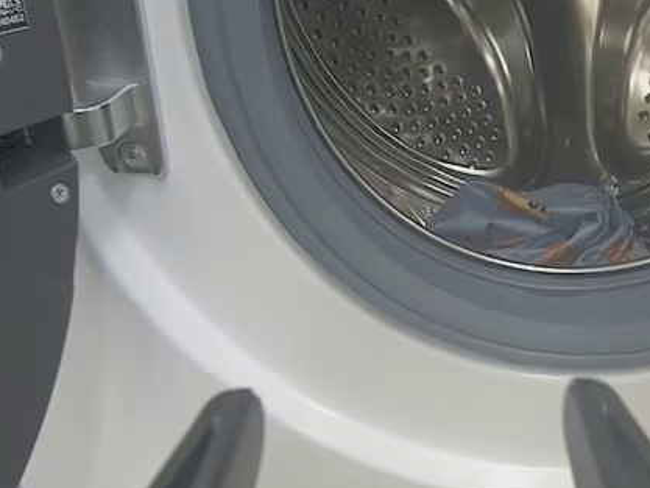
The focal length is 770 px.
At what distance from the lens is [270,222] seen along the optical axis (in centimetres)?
34.1

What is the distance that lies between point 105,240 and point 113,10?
0.10 meters

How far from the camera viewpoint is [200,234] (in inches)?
13.72

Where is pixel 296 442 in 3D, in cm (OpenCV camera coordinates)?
(-1.3, 9.9, 38.6)

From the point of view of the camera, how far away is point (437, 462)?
0.39 metres

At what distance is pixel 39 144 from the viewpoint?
29.0cm

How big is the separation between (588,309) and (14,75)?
0.26 metres

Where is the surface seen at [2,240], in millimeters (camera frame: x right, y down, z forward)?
(-103, -1, 267)

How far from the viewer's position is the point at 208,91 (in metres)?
0.31

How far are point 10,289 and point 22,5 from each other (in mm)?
92

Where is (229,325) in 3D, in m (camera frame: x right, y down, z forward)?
(-0.043, 0.038, 0.371)

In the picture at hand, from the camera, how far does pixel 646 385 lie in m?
0.36

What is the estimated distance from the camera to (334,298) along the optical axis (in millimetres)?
359

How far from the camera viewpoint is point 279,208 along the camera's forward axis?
33.3cm

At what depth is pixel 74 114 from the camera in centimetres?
29.0
